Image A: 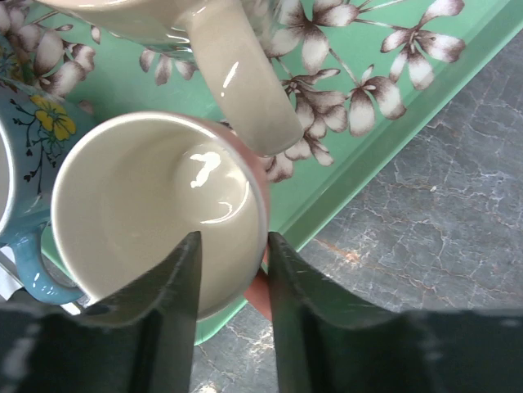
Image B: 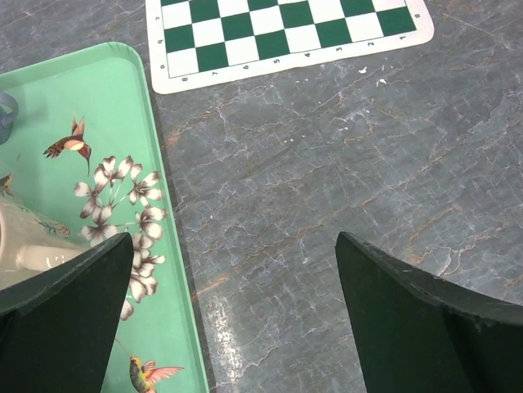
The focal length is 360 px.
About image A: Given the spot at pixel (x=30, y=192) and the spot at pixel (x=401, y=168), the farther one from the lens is the spot at pixel (x=401, y=168).
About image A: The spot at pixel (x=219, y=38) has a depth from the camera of 0.095 metres.
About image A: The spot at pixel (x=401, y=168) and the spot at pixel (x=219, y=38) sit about 0.160 metres from each other.
